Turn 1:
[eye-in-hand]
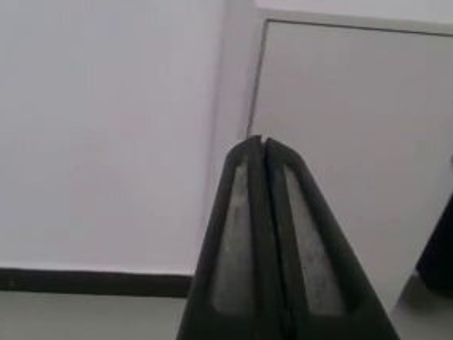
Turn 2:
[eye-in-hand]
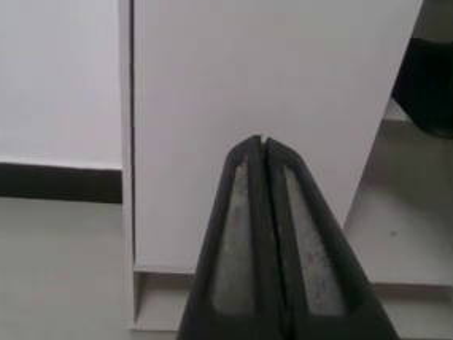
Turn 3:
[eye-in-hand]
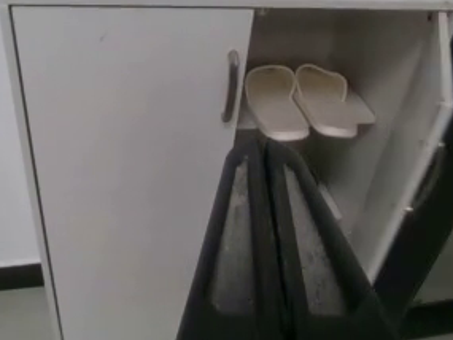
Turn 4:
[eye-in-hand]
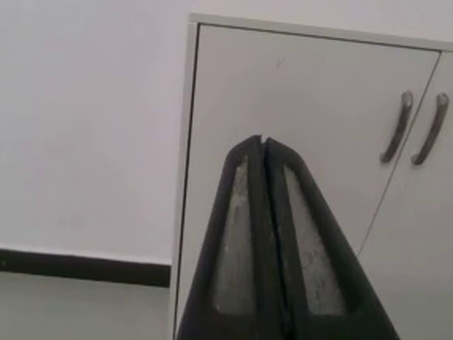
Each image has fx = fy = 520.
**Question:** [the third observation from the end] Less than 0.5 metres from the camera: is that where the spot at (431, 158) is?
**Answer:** no

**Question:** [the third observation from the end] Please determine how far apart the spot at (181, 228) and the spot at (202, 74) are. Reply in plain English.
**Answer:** They're about 0.203 metres apart.

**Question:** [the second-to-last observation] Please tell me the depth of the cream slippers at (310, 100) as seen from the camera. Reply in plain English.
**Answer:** Its depth is about 0.809 metres.

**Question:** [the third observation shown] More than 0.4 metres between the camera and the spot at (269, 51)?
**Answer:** yes

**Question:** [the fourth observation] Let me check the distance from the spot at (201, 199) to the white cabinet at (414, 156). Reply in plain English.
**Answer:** That's roughly 0.267 metres.

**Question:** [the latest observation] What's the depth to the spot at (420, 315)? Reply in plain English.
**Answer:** Its depth is about 0.832 metres.

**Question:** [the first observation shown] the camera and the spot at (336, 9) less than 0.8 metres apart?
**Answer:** yes

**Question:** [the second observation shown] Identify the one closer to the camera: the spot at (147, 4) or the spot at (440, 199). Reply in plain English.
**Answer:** the spot at (147, 4)

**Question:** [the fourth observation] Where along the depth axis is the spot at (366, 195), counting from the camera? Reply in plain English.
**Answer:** Somewhere near 0.673 metres.

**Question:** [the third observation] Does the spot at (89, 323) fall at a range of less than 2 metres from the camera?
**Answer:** yes

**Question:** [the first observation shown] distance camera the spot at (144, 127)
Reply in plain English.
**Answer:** Its depth is about 0.887 metres.

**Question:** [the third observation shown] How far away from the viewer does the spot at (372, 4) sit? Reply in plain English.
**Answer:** I'd say 0.592 metres.

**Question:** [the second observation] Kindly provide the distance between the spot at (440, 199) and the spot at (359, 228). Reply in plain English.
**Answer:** About 0.169 metres apart.

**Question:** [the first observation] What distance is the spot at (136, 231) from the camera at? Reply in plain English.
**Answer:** Somewhere near 1.046 metres.

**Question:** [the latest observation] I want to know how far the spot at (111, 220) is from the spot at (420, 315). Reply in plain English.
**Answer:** approx 0.640 metres

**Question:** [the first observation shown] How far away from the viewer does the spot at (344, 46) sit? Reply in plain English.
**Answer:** Its depth is about 0.478 metres.

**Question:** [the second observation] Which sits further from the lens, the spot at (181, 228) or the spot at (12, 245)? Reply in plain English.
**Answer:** It would be the spot at (12, 245).

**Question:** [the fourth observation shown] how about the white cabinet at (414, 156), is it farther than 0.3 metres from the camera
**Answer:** yes

